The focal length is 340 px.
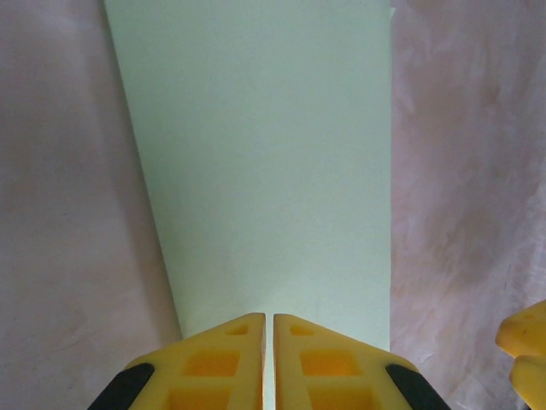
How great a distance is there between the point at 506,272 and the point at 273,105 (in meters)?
0.250

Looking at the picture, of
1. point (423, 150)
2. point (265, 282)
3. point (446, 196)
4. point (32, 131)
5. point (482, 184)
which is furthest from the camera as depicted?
point (482, 184)

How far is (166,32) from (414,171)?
118mm

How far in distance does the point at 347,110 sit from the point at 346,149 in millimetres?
13

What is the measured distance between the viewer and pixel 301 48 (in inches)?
3.97

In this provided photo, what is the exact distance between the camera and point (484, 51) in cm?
17.1

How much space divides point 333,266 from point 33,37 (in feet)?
0.361

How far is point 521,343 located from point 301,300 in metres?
0.134

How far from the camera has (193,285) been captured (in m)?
0.093

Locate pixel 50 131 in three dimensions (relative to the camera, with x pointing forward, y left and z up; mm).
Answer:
(67, 45, 15)

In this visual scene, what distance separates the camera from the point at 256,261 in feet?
0.346

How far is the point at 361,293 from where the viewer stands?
144 millimetres

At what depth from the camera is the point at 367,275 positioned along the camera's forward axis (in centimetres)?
14.4

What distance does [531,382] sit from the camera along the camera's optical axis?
140 millimetres

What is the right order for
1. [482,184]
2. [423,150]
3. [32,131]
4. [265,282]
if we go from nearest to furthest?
1. [32,131]
2. [265,282]
3. [423,150]
4. [482,184]

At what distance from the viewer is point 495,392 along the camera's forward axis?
0.980ft

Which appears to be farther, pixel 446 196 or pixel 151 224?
pixel 446 196

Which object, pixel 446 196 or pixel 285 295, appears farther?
pixel 446 196

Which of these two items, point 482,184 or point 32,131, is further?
point 482,184

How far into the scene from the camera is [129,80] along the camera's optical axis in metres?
0.074

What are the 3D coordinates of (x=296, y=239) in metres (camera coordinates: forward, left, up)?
(0.114, -0.008, -0.012)

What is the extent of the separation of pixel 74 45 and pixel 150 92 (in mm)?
17

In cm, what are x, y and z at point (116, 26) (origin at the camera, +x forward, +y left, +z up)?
(7.0, 3.3, 3.8)
